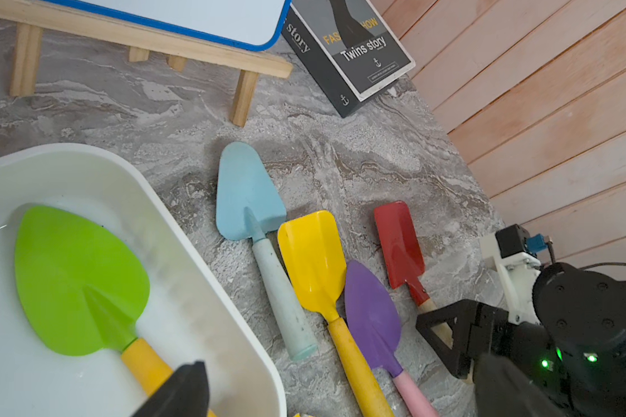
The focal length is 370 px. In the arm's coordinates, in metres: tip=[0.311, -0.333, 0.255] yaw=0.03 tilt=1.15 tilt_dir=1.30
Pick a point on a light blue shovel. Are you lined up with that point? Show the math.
Light blue shovel: at (250, 209)
Spot straight below the gripper: (152, 412)
Offset right in the image ≈ 0.047 m
Offset up in the image ≈ 0.159 m
Image right, in the arm's axes = (cos(yaw), sin(yaw)) = (cos(0.03), sin(0.03)) = (1.000, 0.030)
Image up, in the arm's axes = (-sin(yaw), cos(yaw)) = (-0.030, 1.000)
Move = offset right × image right + offset up × image up = 0.047 × (1.000, 0.030) + 0.159 × (-0.030, 1.000) = (0.042, 0.160) m
Goal = tip + move = (0.311, -0.333) + (0.042, 0.160) = (0.353, -0.173) m
Distance to move = √(0.042² + 0.160²) = 0.165 m
Lined up (within 0.02 m)? 0.165 ≥ 0.02, so no
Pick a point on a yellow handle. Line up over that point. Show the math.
Yellow handle: at (372, 403)
Spot straight below the gripper: (152, 412)
Offset right in the image ≈ 0.180 m
Offset up in the image ≈ 0.009 m
Image right, in the arm's axes = (cos(yaw), sin(yaw)) = (cos(0.03), sin(0.03)) = (1.000, 0.030)
Image up, in the arm's axes = (-sin(yaw), cos(yaw)) = (-0.030, 1.000)
Move = offset right × image right + offset up × image up = 0.180 × (1.000, 0.030) + 0.009 × (-0.030, 1.000) = (0.180, 0.014) m
Goal = tip + move = (0.311, -0.333) + (0.180, 0.014) = (0.491, -0.319) m
Distance to move = √(0.180² + 0.014²) = 0.181 m
Already lined up (within 0.02 m)? 0.181 ≥ 0.02, so no
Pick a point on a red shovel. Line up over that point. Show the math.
Red shovel: at (402, 253)
Spot straight below the gripper: (152, 412)
Offset right in the image ≈ 0.240 m
Offset up in the image ≈ 0.155 m
Image right, in the arm's axes = (cos(yaw), sin(yaw)) = (cos(0.03), sin(0.03)) = (1.000, 0.030)
Image up, in the arm's axes = (-sin(yaw), cos(yaw)) = (-0.030, 1.000)
Move = offset right × image right + offset up × image up = 0.240 × (1.000, 0.030) + 0.155 × (-0.030, 1.000) = (0.235, 0.162) m
Goal = tip + move = (0.311, -0.333) + (0.235, 0.162) = (0.546, -0.171) m
Distance to move = √(0.235² + 0.162²) = 0.285 m
Already lined up (within 0.02 m)? 0.285 ≥ 0.02, so no
